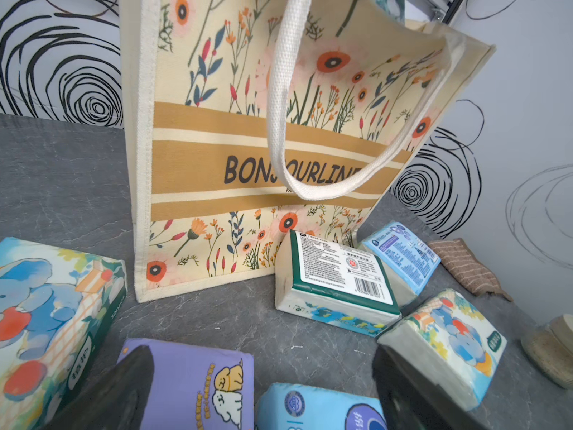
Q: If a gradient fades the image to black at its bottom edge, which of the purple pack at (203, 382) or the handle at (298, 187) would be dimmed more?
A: the purple pack
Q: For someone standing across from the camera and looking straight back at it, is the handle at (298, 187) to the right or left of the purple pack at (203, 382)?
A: left
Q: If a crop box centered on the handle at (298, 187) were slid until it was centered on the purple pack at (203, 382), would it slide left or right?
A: left
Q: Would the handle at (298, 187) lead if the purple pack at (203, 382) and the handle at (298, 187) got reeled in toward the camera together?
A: no
